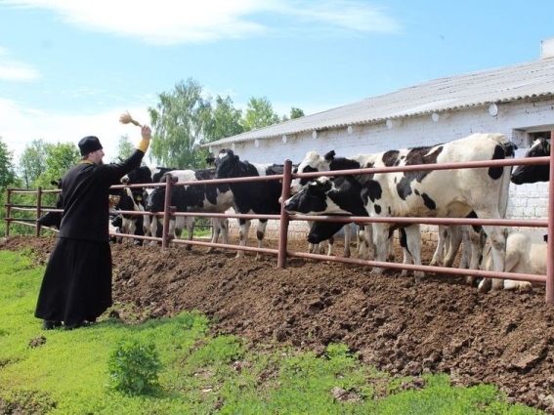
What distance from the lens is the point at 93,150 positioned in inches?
306

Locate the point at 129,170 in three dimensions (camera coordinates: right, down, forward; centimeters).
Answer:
(-167, -42, 749)

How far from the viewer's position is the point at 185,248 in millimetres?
10775

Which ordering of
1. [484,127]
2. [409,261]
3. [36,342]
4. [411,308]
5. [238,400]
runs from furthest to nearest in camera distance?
[484,127] → [409,261] → [36,342] → [411,308] → [238,400]

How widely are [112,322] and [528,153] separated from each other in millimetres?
5467

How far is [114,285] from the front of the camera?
31.1 feet

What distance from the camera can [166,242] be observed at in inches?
423

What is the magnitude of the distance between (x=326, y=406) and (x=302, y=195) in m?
5.02

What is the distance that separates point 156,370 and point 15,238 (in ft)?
43.2

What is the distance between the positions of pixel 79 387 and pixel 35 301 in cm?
415

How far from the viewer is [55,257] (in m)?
7.69

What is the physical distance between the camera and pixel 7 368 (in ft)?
21.1

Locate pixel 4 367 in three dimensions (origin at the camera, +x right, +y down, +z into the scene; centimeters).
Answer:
(-268, 157, 650)

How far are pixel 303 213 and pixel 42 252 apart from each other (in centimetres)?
656

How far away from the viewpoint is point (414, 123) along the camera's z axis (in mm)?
16076

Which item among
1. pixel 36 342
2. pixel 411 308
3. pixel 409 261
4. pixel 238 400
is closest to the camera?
pixel 238 400

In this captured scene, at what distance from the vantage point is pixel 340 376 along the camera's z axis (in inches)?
197

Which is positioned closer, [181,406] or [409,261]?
[181,406]

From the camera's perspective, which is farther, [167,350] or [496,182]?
[496,182]

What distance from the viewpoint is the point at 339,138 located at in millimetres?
18686

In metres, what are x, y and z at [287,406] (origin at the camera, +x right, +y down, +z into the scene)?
(0.07, 1.36, 4.52)

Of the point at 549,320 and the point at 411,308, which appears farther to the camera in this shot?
the point at 411,308

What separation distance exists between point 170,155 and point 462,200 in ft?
150
